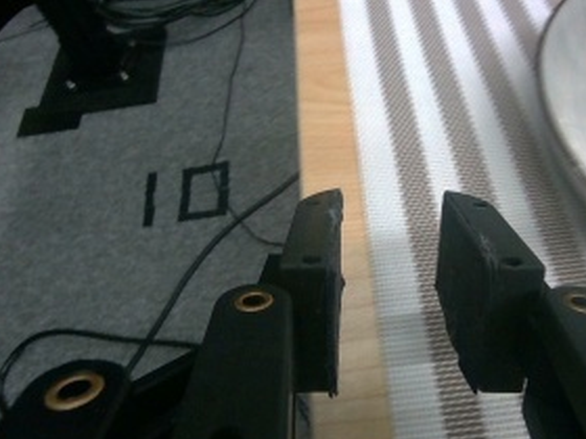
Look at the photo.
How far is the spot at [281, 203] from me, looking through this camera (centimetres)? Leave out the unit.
99.2

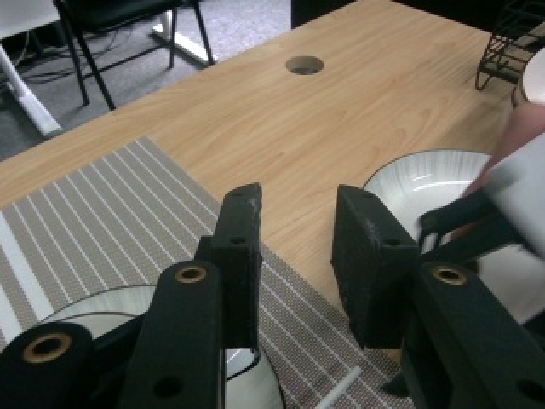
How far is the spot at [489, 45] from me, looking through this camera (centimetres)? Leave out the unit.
40.1

